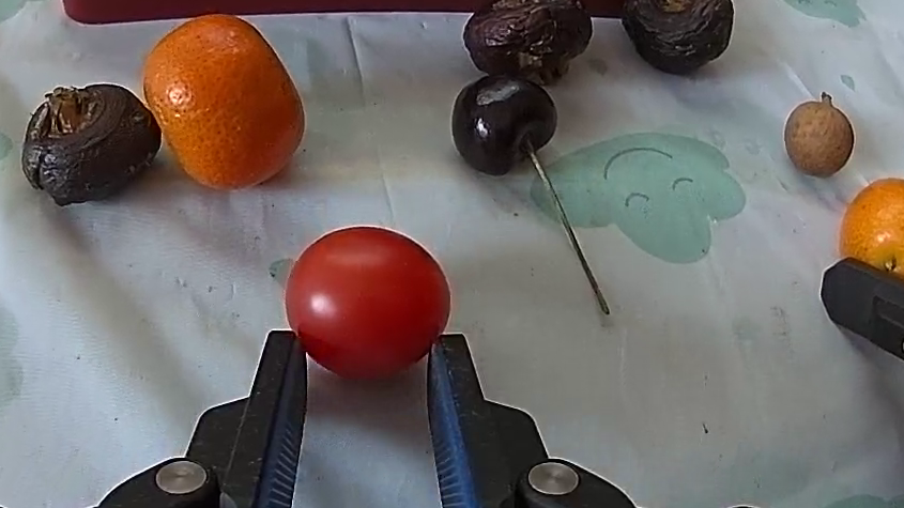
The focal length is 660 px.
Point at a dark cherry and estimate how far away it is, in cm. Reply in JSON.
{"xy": [505, 123], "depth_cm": 16.2}
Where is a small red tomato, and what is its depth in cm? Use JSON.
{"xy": [368, 303], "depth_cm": 11.5}
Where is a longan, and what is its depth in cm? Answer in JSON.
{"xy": [817, 137], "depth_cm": 17.3}
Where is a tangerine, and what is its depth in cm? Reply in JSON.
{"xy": [224, 102], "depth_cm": 13.7}
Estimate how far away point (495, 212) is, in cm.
16.5
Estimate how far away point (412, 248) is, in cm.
12.3
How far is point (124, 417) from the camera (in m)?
0.123
